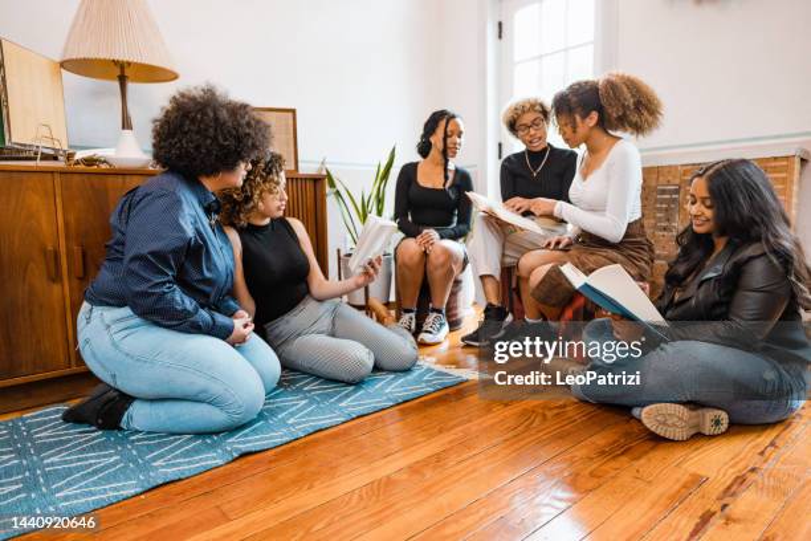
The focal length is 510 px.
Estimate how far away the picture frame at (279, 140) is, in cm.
261.7
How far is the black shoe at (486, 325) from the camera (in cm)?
224.8
